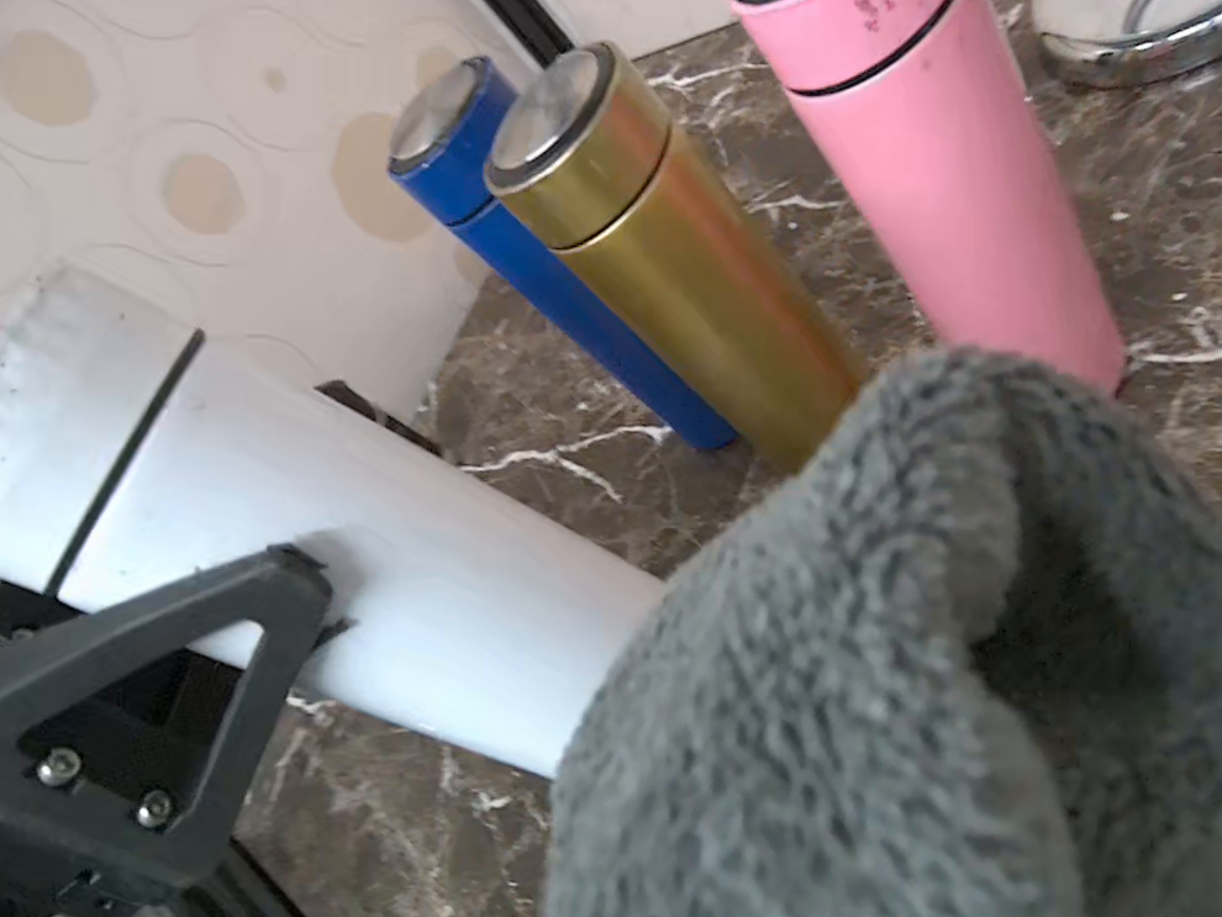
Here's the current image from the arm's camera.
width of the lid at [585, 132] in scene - 6.0 centimeters
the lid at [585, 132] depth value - 26.2 centimeters
